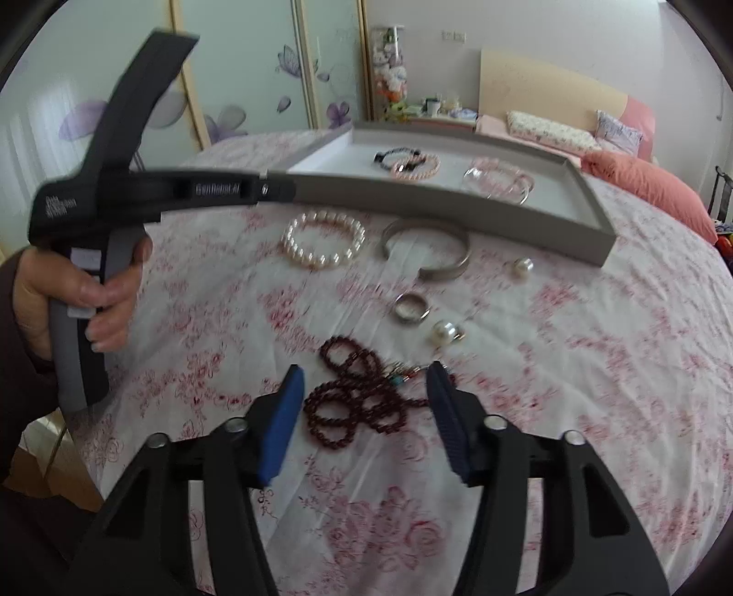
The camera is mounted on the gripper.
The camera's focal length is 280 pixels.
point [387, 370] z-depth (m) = 0.139
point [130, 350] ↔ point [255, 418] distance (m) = 0.159
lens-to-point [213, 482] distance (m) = 0.050
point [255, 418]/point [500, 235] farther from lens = point [500, 235]
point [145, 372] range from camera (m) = 0.142
